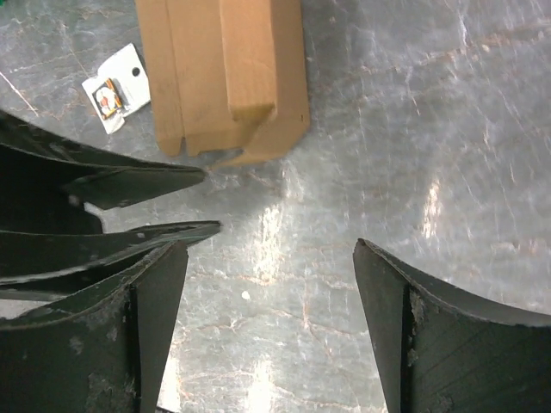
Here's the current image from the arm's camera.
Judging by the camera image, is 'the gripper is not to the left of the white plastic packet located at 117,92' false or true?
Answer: true
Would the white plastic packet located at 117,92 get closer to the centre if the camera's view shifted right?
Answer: no
